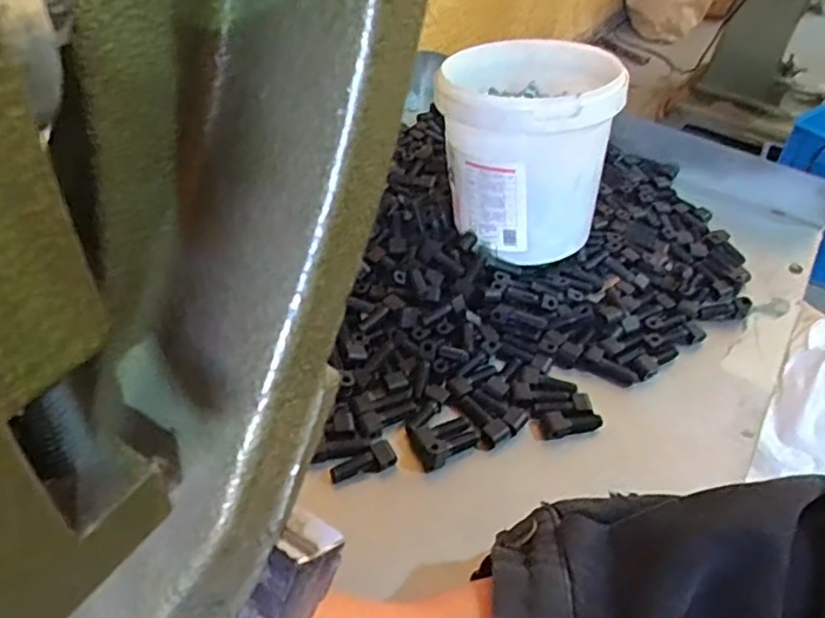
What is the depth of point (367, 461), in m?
0.364
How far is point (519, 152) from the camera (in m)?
0.421
